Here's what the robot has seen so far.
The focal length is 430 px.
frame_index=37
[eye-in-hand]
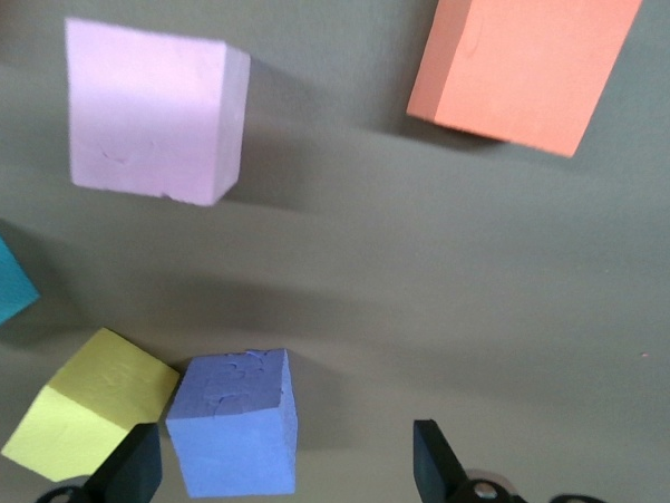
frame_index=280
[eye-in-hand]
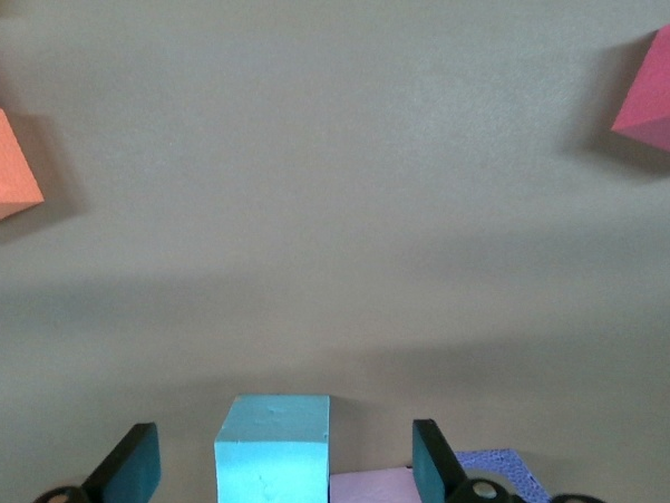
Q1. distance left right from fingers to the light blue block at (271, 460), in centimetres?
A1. Left by 1.2 cm.

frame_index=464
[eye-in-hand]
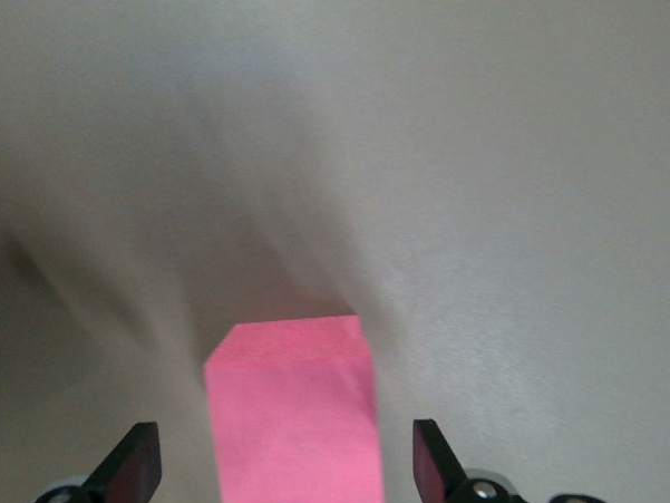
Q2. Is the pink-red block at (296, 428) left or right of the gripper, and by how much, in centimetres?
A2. Right by 0.4 cm.

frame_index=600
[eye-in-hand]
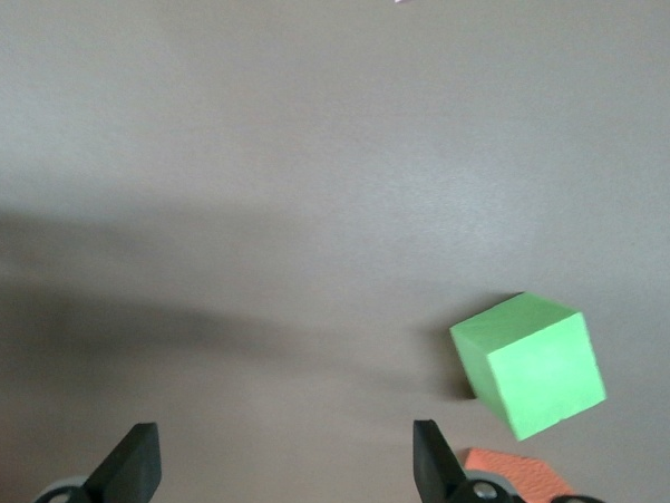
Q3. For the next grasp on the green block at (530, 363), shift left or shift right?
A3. Right.

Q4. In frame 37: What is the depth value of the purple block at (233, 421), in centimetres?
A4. 22.4 cm.

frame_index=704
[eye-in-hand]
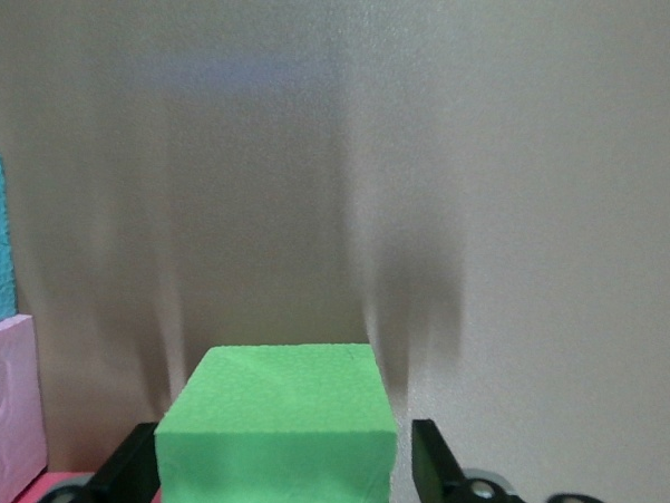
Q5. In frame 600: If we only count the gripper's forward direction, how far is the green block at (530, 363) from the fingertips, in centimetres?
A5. 8.4 cm.

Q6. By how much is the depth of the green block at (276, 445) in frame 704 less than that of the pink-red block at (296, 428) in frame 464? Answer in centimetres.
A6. 4.6 cm.

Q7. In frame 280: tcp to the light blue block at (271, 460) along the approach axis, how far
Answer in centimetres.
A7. 6.2 cm.

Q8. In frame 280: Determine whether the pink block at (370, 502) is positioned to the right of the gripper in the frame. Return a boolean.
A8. True

